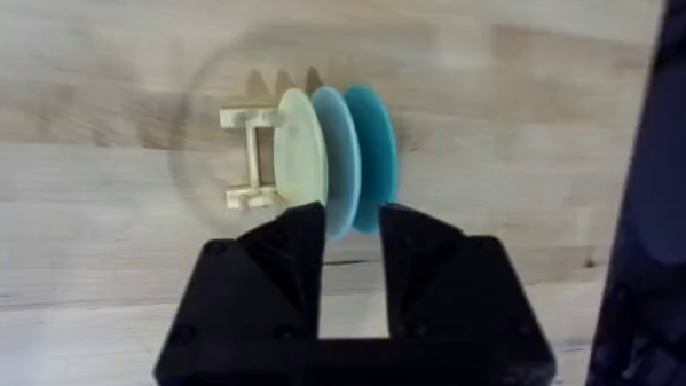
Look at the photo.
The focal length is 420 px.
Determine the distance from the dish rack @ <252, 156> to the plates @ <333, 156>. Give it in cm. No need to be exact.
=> 10
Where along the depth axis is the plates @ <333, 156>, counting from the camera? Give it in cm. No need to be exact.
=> 29
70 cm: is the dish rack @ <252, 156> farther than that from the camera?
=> no
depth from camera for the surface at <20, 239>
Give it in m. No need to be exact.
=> 0.33
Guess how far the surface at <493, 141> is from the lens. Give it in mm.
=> 426
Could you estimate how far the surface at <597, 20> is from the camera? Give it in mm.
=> 426
